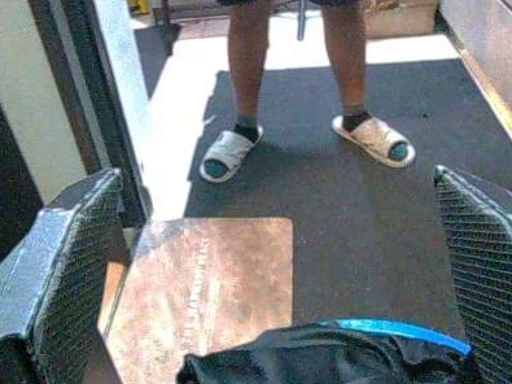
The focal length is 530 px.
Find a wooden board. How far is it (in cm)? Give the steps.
Pixel: (209, 280)
Opposite edges: (113, 322), (290, 322)
Apparent span = 290 - 113 = 177 px
Actual span ≈ 36.1 cm
Depth = focal length · actual span / apparent span = 530 · 36.1 / 177 = 108.1 cm
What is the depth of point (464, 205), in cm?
10.1
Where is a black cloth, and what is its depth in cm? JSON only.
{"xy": [303, 375], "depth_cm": 37.7}
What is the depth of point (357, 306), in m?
1.057
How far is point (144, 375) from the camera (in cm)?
99.2
